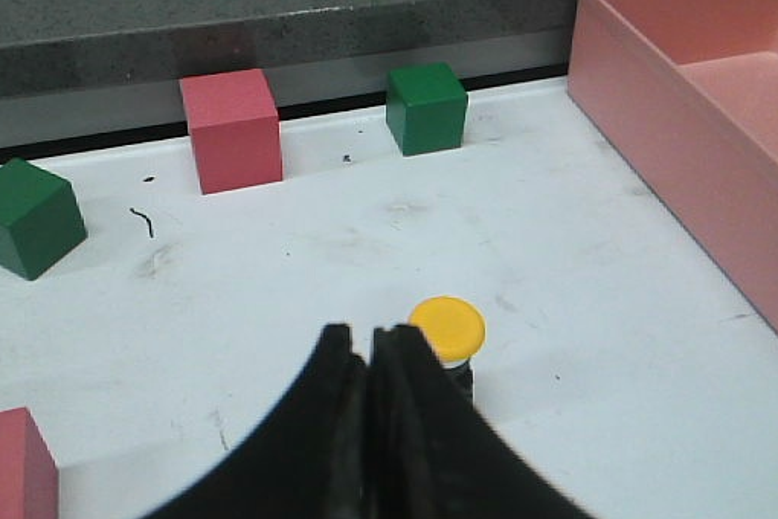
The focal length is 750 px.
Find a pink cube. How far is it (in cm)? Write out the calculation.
Pixel: (234, 130)
Edges: (224, 71), (245, 187)
Span in pixels = √((245 − 224)² + (187 − 71)²) = 118 px
Real span ≈ 8.5 cm
Distance = focal length × real span / span in pixels = 750 × 8.5 / 118 = 54.0 cm
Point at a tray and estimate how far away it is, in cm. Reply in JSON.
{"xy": [745, 136], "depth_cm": 44.2}
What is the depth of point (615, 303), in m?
0.476
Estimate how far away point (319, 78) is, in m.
0.589
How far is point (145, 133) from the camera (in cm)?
57.7
